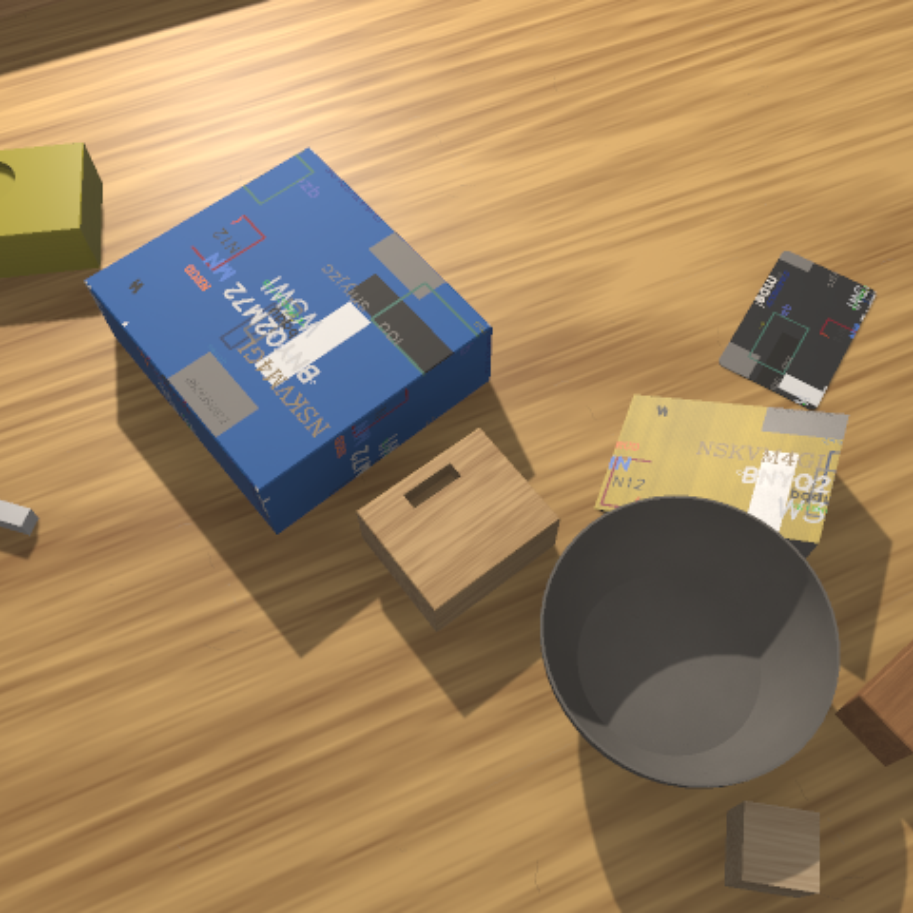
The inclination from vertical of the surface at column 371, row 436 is 0°.
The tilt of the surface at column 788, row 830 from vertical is 90°.
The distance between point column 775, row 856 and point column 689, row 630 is 99mm.
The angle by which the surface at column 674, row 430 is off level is 23°.
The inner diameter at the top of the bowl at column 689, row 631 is 116mm.
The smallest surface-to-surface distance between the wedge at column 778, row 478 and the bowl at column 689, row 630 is 9mm.
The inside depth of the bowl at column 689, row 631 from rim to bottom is 45mm.
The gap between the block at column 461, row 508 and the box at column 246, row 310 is 26mm.
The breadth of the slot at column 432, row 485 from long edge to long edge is 8mm.
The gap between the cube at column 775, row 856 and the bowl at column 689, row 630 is 9mm.
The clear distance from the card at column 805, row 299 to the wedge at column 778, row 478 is 23mm.
